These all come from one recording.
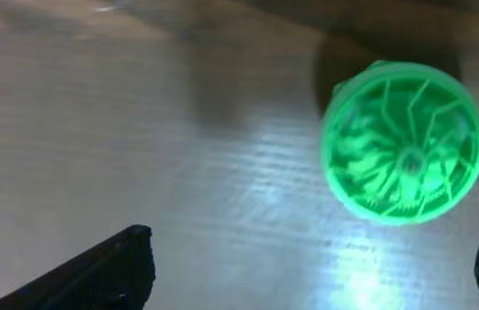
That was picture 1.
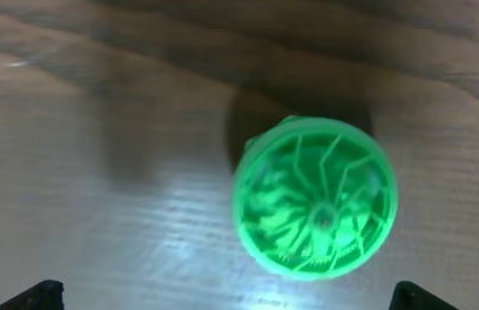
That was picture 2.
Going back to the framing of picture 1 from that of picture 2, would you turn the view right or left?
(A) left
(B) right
(A)
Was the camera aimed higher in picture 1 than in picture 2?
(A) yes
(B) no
(B)
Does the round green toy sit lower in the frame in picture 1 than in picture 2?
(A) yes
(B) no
(B)
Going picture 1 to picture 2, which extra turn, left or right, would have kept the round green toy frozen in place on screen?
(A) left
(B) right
(A)
